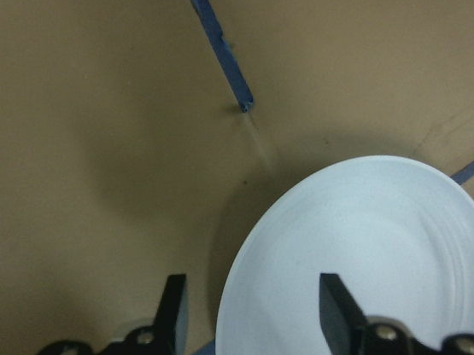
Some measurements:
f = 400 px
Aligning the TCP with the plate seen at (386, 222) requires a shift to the right.
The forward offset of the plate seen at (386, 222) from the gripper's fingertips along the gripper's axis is 10.8 centimetres.
